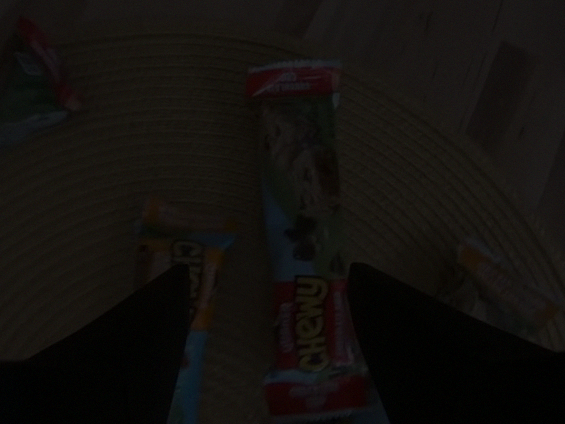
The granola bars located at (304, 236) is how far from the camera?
Around 147 mm.
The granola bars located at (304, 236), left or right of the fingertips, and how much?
Best guess: 17 mm right.
